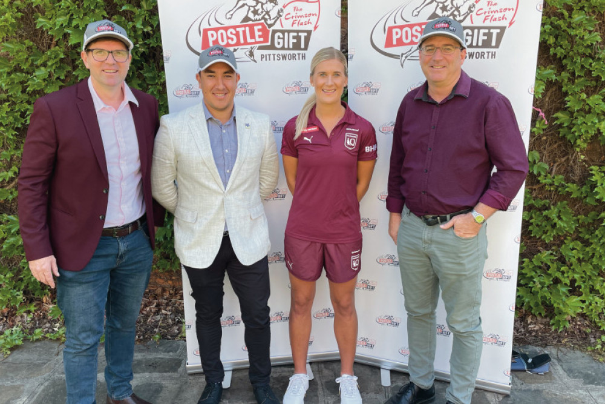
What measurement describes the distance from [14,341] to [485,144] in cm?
383

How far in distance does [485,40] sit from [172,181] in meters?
2.08

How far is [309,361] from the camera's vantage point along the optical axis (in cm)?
348

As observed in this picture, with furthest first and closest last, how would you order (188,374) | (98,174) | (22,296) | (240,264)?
(22,296) > (188,374) > (240,264) > (98,174)

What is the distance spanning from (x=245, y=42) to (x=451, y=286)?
6.63ft

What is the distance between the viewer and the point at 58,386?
10.6 ft

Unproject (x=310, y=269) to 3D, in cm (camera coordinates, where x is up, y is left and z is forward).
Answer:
(-41, -5, 282)

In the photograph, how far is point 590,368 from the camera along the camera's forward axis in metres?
3.37

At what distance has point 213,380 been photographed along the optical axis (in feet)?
9.91

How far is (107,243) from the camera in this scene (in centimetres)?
249

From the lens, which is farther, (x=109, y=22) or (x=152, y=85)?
(x=152, y=85)

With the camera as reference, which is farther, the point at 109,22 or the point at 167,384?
the point at 167,384

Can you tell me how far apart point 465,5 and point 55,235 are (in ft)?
8.92

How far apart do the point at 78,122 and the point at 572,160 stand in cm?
353

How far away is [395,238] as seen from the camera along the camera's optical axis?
2934 millimetres

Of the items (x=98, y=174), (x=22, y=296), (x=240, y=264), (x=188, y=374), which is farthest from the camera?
(x=22, y=296)

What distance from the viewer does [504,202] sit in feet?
7.89

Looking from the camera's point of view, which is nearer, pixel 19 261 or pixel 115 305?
pixel 115 305

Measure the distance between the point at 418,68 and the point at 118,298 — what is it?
7.72ft

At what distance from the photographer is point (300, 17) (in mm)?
3057

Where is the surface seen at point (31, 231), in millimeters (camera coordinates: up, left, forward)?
(-145, 1358, 2295)

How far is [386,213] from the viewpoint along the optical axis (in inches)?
126

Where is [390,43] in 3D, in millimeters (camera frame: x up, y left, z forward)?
(1035, -575, 2994)
